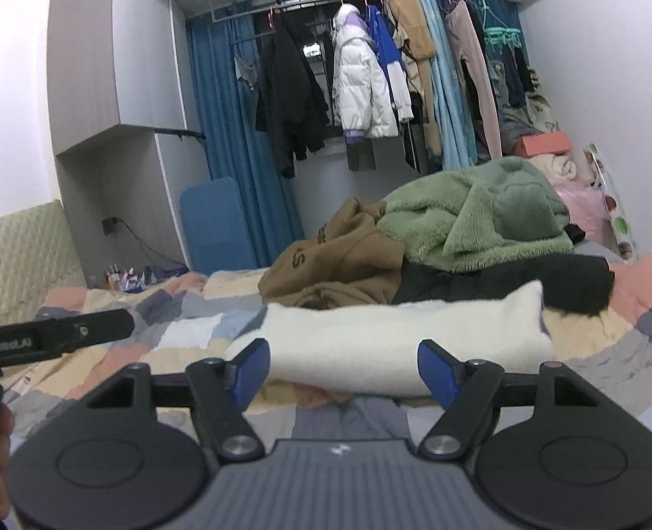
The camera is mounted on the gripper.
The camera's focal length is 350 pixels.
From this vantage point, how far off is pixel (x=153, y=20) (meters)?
roughly 1.61 m
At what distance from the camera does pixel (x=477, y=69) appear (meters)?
roughly 1.56 m
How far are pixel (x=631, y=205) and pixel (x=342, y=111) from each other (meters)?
roughly 1.72 m
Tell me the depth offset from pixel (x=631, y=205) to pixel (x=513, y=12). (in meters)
roughly 0.48 m
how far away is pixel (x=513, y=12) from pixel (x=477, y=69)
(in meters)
roughly 1.10 m
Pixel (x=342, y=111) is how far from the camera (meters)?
roughly 1.61 m
